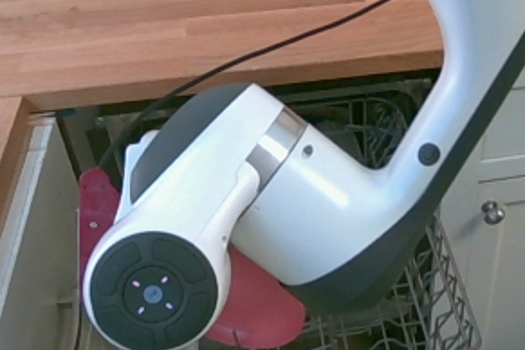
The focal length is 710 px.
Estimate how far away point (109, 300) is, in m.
0.393
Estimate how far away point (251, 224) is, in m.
0.446
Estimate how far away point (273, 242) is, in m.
0.450
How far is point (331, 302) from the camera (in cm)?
46.1
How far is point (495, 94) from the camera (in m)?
0.421
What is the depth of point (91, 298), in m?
0.400
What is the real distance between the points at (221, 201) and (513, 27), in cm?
19.6
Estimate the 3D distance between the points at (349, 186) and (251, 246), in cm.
7.4
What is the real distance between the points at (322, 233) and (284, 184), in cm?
3.9
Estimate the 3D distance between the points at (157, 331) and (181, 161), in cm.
10.0
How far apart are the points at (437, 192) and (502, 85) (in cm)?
7.9
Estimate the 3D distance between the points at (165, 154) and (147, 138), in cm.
14.5
